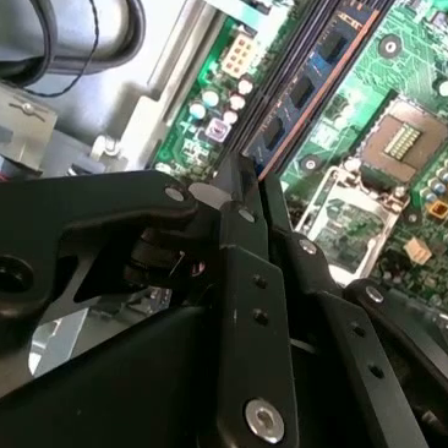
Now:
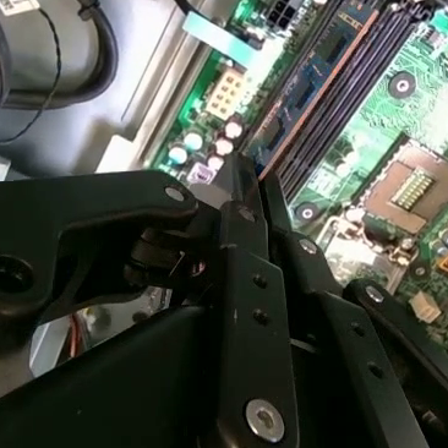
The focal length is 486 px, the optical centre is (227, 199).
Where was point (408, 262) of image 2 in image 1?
[401, 208]
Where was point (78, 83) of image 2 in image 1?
[112, 50]
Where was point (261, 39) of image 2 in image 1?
[268, 7]
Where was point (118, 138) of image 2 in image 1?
[145, 99]
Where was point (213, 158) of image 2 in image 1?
[228, 113]
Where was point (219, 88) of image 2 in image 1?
[232, 51]
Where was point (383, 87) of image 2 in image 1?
[374, 48]
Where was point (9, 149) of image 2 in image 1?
hidden
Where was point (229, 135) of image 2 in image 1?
[241, 91]
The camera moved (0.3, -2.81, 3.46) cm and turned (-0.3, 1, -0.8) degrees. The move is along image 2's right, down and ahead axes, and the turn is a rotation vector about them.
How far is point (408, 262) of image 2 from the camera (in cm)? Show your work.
Match in image 1: (401, 208)
Lens distortion: small
Without the rotation = (401, 208) rotated by (0.3, -1, 0.8) degrees = (391, 208)
Parallax in y = 208 − 262 = -54 px
Pixels from centre = 208 − 199 = 9 px
Depth = (focal length × move down − pixels from centre × move ahead) / parallax = (486 × (-2.81) − 9 × 3.46) / (-54) = (-1365.66 − 31.14) / (-54) = -1396.8 / (-54) = 25.9 cm
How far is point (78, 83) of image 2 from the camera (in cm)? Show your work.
Match in image 1: (112, 50)
Lens distortion: small
Without the rotation = (112, 50) rotated by (0.3, -1, 0.8) degrees = (105, 45)
Parallax in y = 45 − 83 = -38 px
Pixels from centre = 45 − 199 = -154 px
Depth = (focal length × move down − pixels from centre × move ahead) / parallax = (486 × (-2.81) − (-154) × 3.46) / (-38) = (-1365.66 − (-532.84)) / (-38) = -832.82 / (-38) = 21.9 cm
